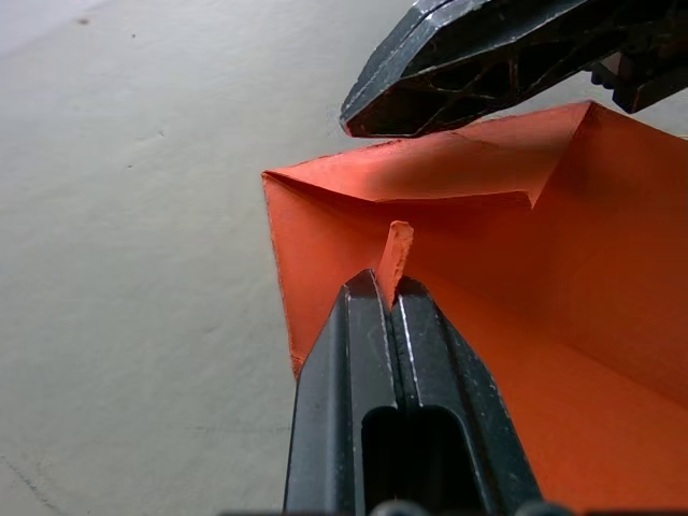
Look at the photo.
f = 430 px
What's the range from the camera to the point at x=411, y=186?
=> The camera sees the point at x=411, y=186 at a depth of 4.7 inches.
What's the range from the camera to the sheet located at x=398, y=243?
=> The camera sees the sheet located at x=398, y=243 at a depth of 3.9 inches.
What's the range from the camera to the point at x=384, y=117?
=> The camera sees the point at x=384, y=117 at a depth of 4.2 inches.
What's the range from the camera to the point at x=515, y=142?
=> The camera sees the point at x=515, y=142 at a depth of 5.0 inches.
What's the range from the camera to the point at x=559, y=358?
=> The camera sees the point at x=559, y=358 at a depth of 3.9 inches.
What's the range from the camera to the point at x=347, y=215?
=> The camera sees the point at x=347, y=215 at a depth of 4.7 inches.
Is the point at x=370, y=350 more distant from the camera than 6 inches? Write 1 for yes and 0 for no.
=> 0
Is the point at x=62, y=387 more than 2 inches from where the picture was taken? Write 1 for yes and 0 for no.
=> 1
